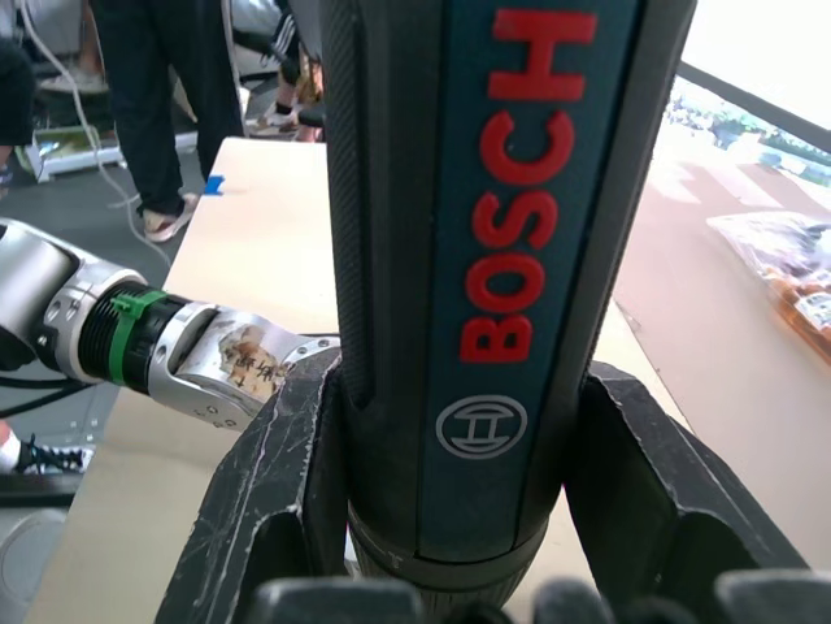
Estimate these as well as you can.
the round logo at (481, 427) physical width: 1.2 cm.
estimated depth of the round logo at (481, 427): 6.5 cm.
